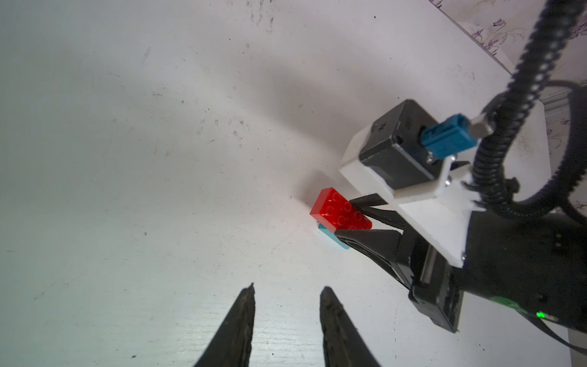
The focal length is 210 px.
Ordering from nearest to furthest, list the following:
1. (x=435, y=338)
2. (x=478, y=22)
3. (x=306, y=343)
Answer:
(x=306, y=343)
(x=435, y=338)
(x=478, y=22)

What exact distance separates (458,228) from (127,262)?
0.848 ft

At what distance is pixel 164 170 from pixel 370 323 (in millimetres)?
297

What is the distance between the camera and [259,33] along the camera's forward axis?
0.26 meters

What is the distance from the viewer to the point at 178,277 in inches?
7.66

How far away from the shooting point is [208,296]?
203mm

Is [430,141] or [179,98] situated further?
[179,98]

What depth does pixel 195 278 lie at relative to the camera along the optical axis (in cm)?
20.0

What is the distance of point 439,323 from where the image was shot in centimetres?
15.7

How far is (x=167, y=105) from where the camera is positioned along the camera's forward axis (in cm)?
20.8

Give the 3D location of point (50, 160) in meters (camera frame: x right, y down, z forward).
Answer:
(-0.199, -0.018, 0.166)

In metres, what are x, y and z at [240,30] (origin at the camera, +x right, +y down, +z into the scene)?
(-0.065, -0.175, 0.252)

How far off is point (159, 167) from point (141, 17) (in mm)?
147

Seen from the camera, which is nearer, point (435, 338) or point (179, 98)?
point (179, 98)

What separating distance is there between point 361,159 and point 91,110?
0.23 m

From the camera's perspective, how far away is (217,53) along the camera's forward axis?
0.774 feet

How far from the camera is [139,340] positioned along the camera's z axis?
0.18 metres

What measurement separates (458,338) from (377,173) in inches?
15.04

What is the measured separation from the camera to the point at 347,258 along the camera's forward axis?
274 millimetres

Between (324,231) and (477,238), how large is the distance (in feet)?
0.48

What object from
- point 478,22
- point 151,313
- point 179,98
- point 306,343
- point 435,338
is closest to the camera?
point 151,313

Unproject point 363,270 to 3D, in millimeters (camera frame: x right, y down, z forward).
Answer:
(92, 107, 283)

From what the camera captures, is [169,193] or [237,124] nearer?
[169,193]
